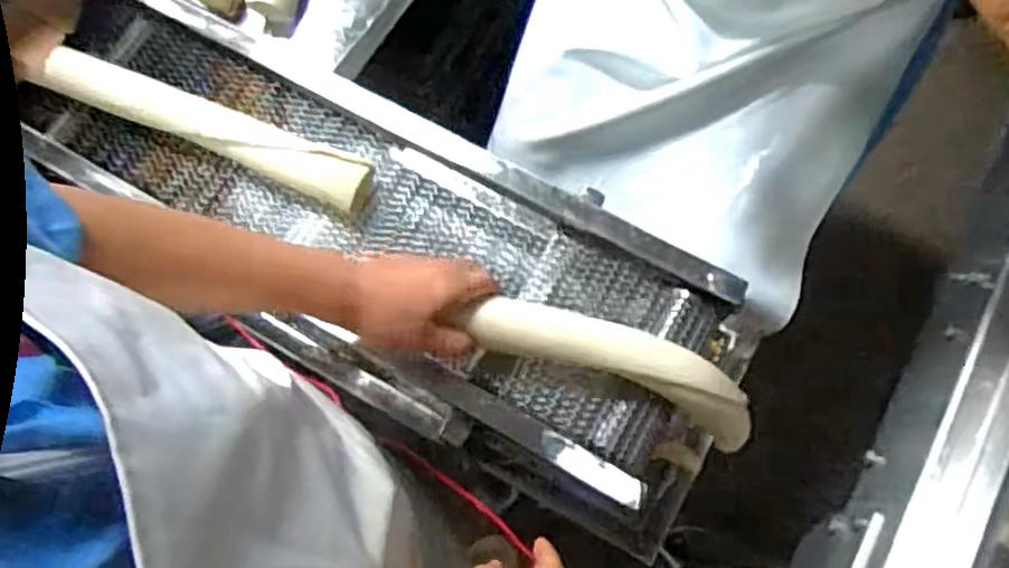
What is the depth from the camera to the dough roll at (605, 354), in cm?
66.3
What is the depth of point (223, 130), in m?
0.714
